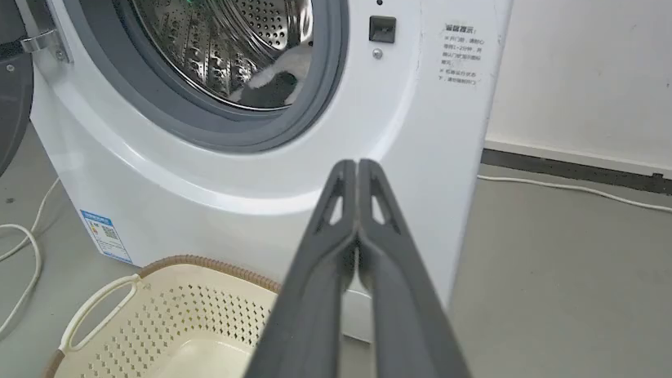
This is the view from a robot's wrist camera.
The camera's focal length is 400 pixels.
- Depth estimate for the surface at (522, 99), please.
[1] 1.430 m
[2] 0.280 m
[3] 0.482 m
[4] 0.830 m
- 4
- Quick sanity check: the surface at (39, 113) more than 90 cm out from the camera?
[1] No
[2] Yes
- 1
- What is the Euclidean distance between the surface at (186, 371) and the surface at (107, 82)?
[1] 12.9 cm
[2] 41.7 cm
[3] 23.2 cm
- 2
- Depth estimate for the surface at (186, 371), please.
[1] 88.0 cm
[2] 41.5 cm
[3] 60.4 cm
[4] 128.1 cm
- 3
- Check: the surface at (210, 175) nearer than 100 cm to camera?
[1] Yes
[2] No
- 1
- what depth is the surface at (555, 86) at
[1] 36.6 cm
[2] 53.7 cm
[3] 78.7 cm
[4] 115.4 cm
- 3
